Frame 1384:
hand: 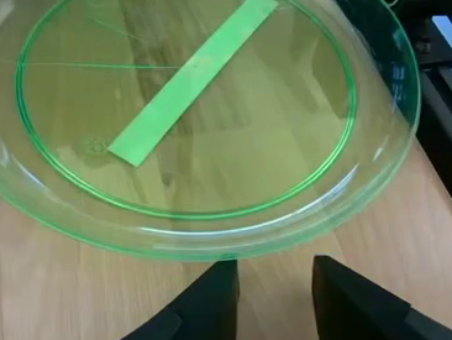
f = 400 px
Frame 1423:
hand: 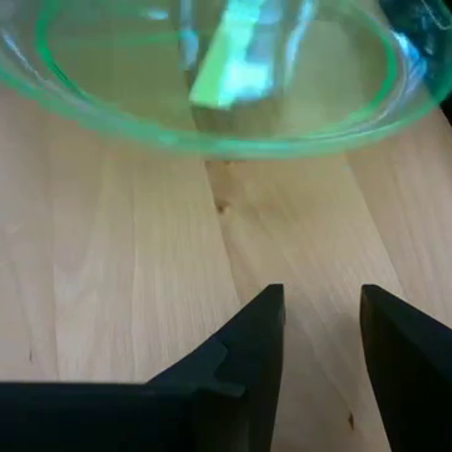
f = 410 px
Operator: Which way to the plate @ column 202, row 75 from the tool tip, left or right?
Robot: Left, that's it.
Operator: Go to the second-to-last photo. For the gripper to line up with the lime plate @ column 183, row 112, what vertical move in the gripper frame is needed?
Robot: Shift 38 mm up to line up.
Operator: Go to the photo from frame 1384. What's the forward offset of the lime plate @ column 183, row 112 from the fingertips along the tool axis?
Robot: Roughly 40 mm ahead of the tips.
